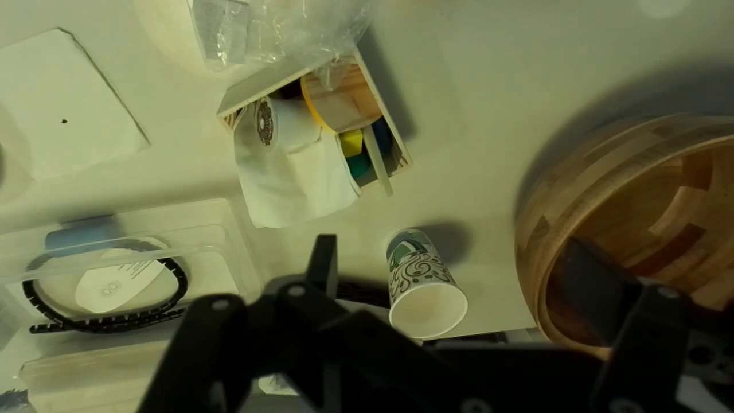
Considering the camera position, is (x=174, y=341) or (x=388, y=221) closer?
(x=174, y=341)

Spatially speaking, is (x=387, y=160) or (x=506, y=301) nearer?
(x=387, y=160)

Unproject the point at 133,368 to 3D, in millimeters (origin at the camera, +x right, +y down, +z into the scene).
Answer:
(-297, 202, 530)

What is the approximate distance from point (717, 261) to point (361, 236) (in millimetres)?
437

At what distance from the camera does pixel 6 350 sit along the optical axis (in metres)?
0.548

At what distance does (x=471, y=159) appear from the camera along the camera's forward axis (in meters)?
0.488

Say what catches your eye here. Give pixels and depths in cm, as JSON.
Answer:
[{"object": "small white cup", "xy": [292, 123], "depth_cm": 36.8}]

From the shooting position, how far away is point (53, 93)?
38.7cm

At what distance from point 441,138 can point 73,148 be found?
377mm

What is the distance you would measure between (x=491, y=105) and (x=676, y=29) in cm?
19.5

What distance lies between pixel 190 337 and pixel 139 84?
0.373m

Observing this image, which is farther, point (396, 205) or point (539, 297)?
point (396, 205)

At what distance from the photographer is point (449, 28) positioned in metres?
0.397

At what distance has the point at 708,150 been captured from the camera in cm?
46.9

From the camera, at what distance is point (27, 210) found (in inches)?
17.83

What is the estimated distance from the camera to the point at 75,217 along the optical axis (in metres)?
0.466

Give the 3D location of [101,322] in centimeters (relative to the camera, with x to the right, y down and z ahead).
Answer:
(-34.5, 14.7, 54.1)

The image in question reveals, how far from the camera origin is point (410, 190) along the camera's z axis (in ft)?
1.651
